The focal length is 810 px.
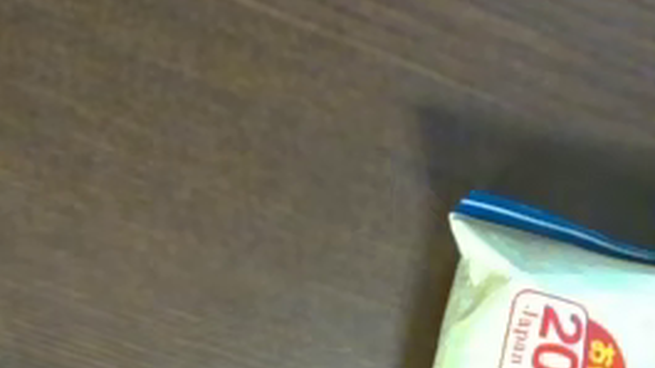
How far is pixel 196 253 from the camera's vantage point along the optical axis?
10.06 inches

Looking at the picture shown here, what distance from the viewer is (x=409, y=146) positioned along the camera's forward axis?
0.860 feet

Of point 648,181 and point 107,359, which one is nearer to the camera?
point 107,359

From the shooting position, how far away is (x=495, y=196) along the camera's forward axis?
25.1cm

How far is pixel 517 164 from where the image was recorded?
0.268 m

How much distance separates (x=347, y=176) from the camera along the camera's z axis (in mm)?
260

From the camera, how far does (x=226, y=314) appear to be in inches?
10.19

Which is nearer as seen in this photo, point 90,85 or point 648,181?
point 90,85

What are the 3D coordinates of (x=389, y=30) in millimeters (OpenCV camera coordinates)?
(17, -45, 258)

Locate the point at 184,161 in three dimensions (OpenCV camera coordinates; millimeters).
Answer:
(-45, -7, 252)

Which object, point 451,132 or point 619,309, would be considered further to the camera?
point 451,132

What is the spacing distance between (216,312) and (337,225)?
0.156ft

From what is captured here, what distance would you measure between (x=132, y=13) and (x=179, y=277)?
8.4 cm

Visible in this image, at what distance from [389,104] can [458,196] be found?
3.6 cm

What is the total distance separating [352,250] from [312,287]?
17mm

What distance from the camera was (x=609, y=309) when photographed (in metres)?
0.237

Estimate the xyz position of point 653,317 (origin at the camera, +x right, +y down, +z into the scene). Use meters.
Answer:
(0.087, 0.037, 0.238)

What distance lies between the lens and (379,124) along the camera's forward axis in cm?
26.0

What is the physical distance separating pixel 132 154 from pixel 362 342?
0.316 feet

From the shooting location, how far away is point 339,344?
265 mm

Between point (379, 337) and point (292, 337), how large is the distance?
0.092ft
